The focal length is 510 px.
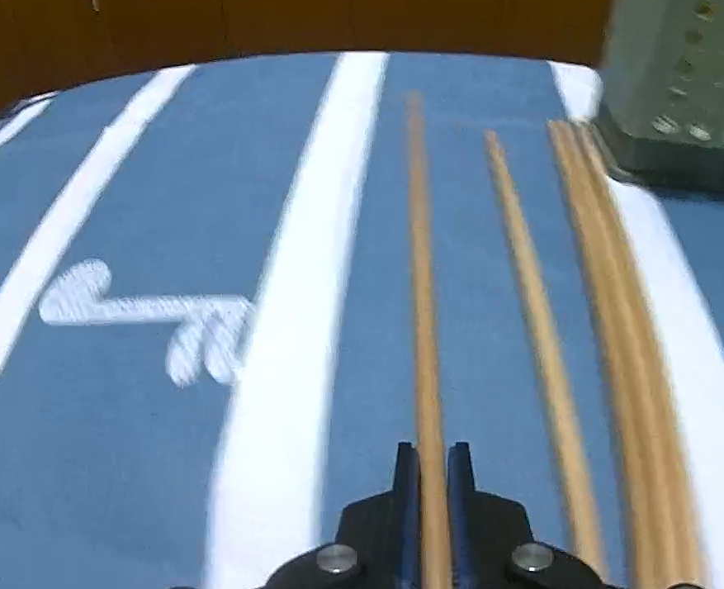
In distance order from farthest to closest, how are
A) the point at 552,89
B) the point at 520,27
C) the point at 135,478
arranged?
the point at 520,27, the point at 552,89, the point at 135,478

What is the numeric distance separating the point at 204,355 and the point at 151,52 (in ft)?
4.939

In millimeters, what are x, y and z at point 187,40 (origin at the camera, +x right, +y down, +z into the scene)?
(-527, -741, 1288)

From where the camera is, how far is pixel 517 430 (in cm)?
13.3

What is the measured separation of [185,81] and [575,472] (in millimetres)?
316

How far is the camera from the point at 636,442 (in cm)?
12.3

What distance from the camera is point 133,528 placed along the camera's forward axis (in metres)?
0.120

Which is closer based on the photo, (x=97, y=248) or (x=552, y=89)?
(x=97, y=248)

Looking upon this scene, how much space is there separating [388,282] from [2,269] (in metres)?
0.186

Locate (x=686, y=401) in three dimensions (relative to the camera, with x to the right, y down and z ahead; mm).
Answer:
(100, 32, 132)

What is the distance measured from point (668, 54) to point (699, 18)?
0.069 ft

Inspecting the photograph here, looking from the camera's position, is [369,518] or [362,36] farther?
[362,36]

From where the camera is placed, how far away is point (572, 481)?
4.63 inches

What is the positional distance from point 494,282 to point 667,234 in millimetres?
85

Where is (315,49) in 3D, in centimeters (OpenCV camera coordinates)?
(-14.7, -68.4, 130.4)

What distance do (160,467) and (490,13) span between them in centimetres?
135.4

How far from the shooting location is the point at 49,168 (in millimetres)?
253

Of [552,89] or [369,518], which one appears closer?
[369,518]

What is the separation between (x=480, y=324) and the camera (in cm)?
15.8

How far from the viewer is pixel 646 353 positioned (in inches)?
5.61

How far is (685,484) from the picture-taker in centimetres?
11.2

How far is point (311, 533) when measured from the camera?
11.8 centimetres

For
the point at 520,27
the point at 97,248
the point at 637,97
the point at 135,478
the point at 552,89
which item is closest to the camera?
the point at 135,478
